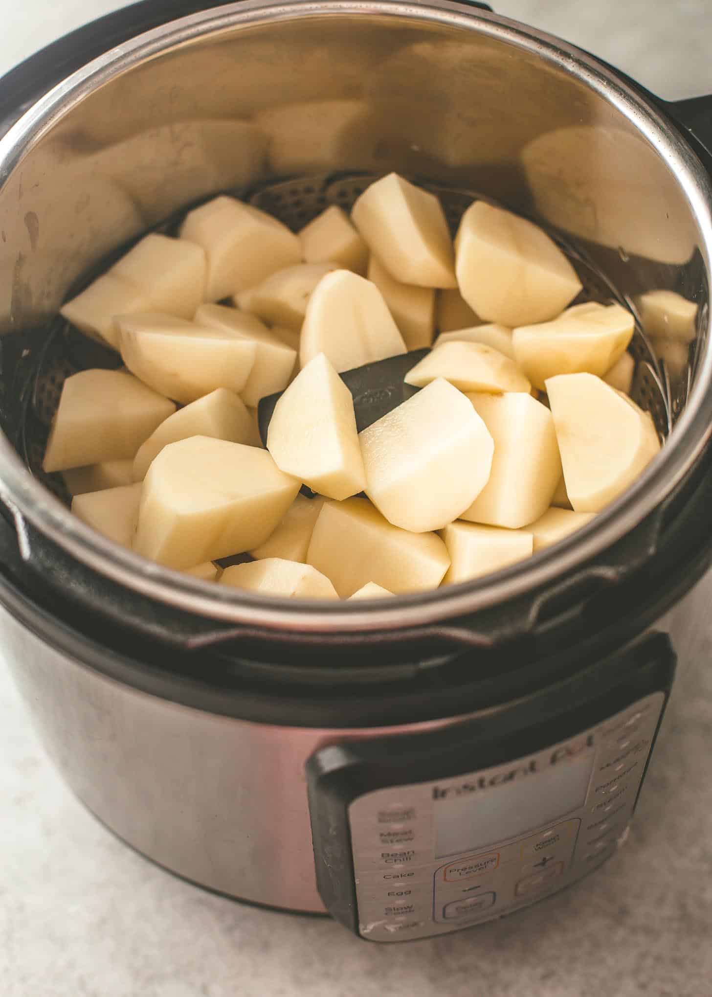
**the peeled potato chunk at (210, 501), width
A: 55 mm
B: 105 mm**
A: 55 mm

**Along the viewing direction, how far away is the peeled potato chunk at (210, 501)?
A: 1417 mm
B: 838 mm
C: 496 mm
D: 294 mm**
C: 496 mm

